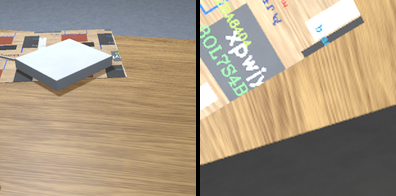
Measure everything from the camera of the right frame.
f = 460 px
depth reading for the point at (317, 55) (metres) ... 0.431
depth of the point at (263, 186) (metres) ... 0.713
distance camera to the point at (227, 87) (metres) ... 0.430
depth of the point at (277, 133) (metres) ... 0.451
